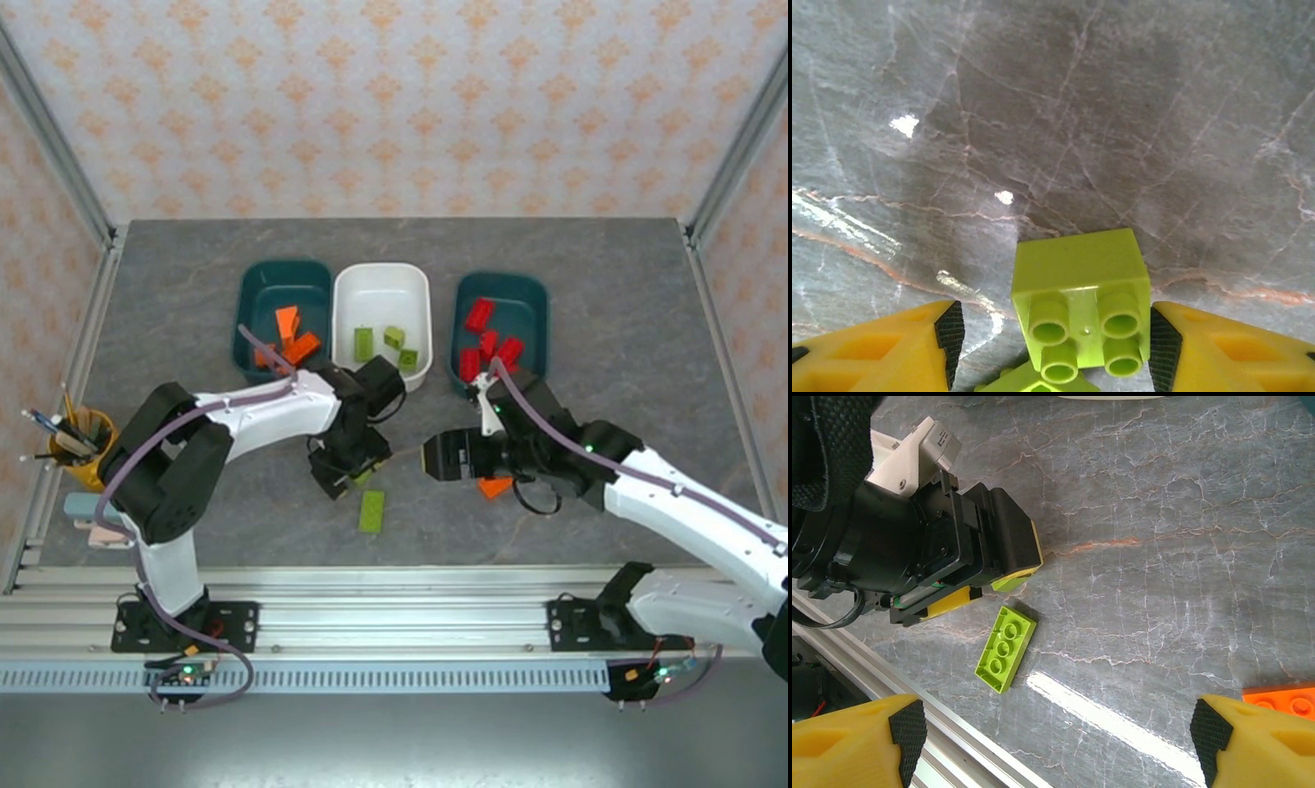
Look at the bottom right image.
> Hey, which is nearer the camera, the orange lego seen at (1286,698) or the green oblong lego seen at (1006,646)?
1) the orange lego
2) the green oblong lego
1
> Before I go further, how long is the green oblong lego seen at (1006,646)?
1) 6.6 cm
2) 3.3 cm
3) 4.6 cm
1
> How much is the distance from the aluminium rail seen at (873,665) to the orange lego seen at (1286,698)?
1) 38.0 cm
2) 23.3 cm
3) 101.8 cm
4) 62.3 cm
1
